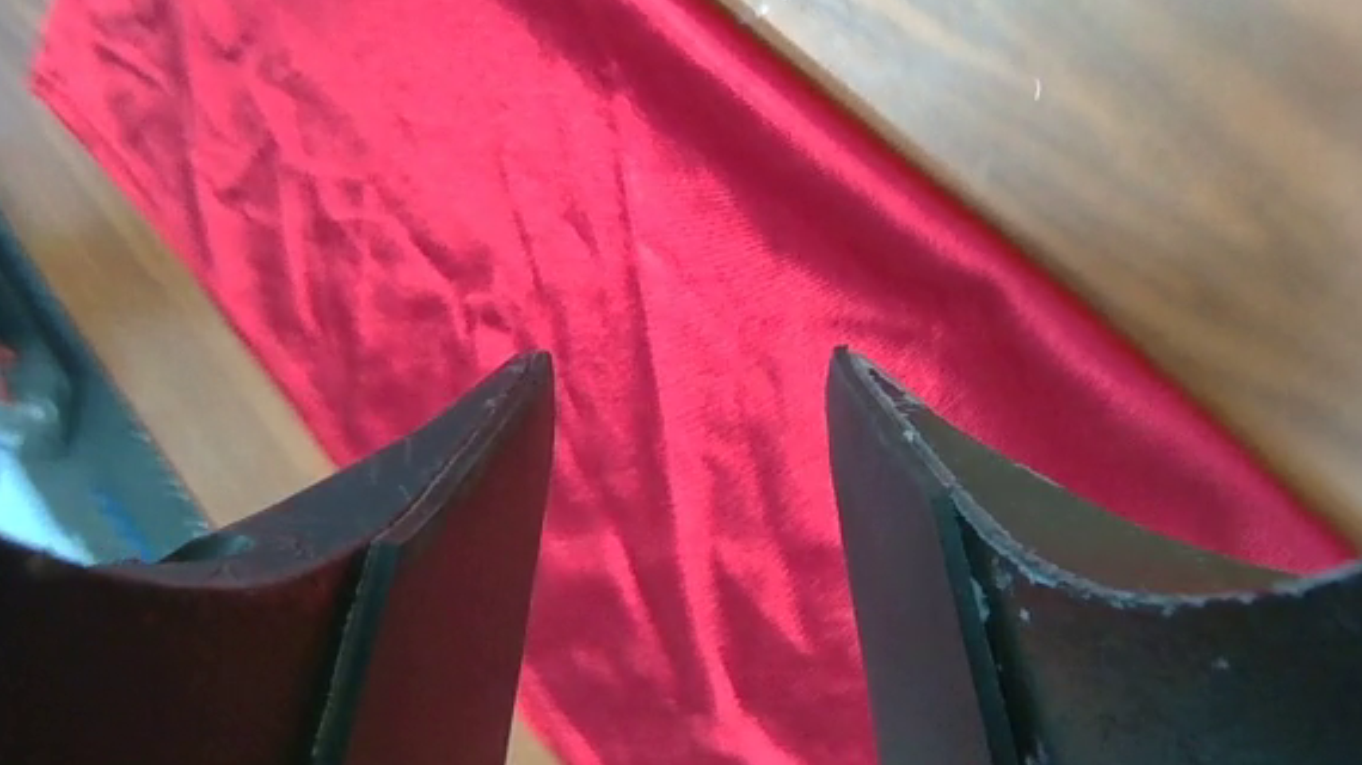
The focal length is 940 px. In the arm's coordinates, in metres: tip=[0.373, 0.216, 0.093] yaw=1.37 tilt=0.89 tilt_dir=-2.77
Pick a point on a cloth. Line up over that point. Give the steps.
Cloth: at (390, 149)
Going straight down, the gripper lands at: (888, 286)
Error right in the image ≈ -0.176 m
Error up in the image ≈ 0.026 m
Image right, in the arm's axes = (cos(yaw), sin(yaw)) = (cos(1.37), sin(1.37)) = (0.199, 0.980)
Image up, in the arm's axes = (-sin(yaw), cos(yaw)) = (-0.980, 0.199)
Move = error right × image right + error up × image up = -0.176 × (0.199, 0.980) + 0.026 × (-0.980, 0.199) = (-0.061, -0.167) m
Target = tip + move = (0.373, 0.216) + (-0.061, -0.167) = (0.312, 0.049) m
Distance to move = √((-0.061)² + (-0.167)²) = 0.178 m
Lined up before moving (within 0.02 m)? 0.178 ≥ 0.02, so no
